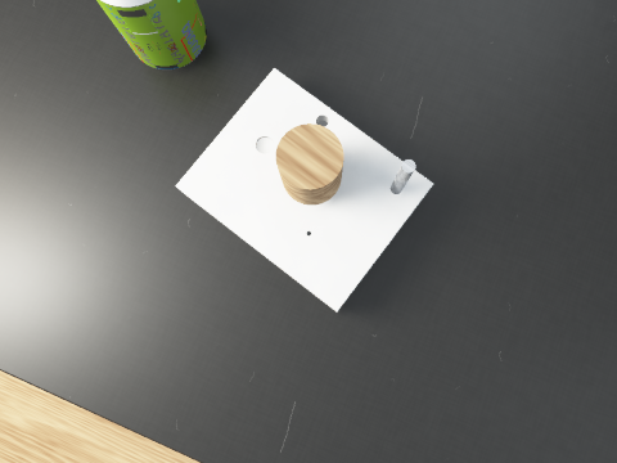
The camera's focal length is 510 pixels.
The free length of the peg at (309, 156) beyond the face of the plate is 5.6 cm.
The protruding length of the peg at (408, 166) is 6.7 cm.
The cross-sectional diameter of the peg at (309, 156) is 5.1 cm.
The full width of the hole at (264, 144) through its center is 1.6 cm.
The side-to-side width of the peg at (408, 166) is 1.0 cm.
